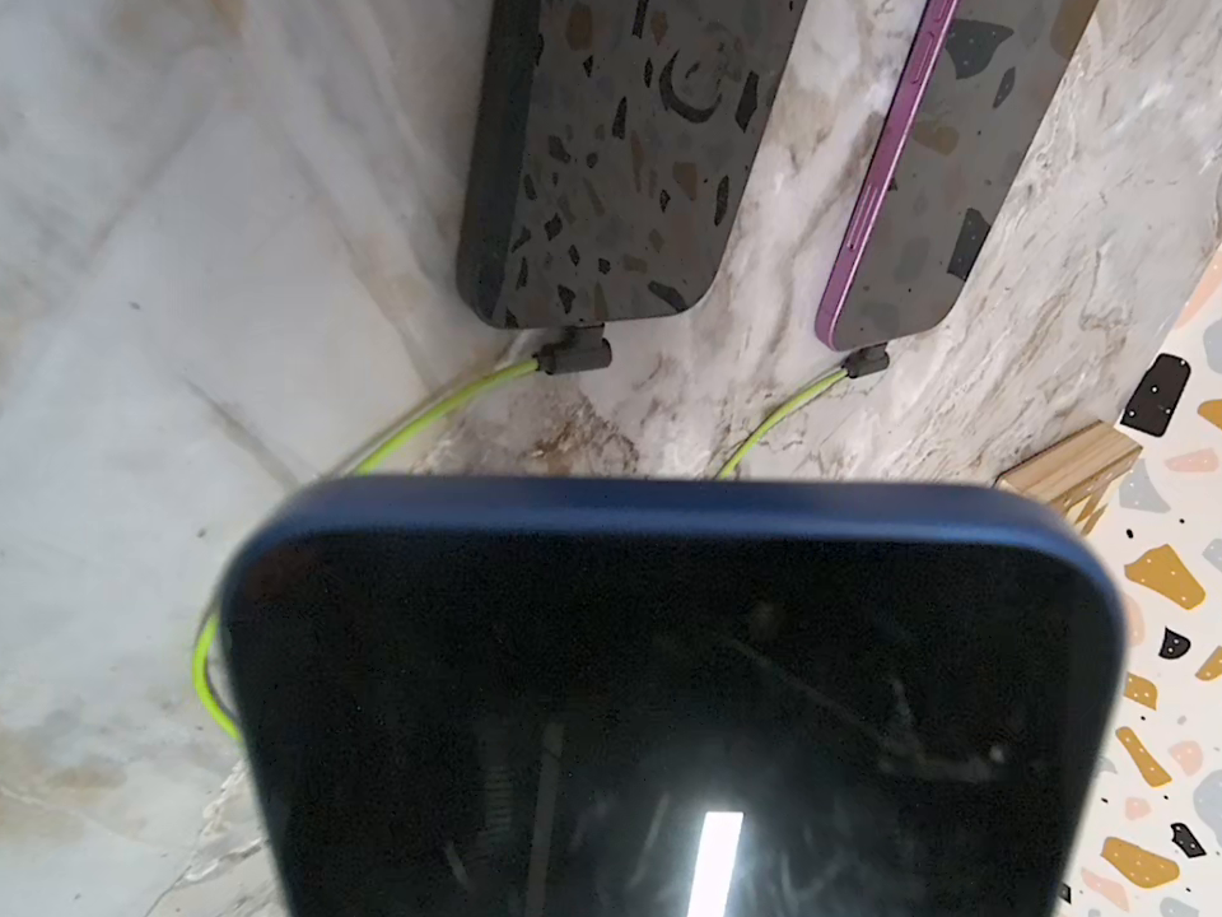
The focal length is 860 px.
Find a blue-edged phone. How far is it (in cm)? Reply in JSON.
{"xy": [772, 902], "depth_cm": 7.6}
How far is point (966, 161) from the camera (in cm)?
26.2
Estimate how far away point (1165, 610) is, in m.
0.636
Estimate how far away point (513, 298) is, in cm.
18.5
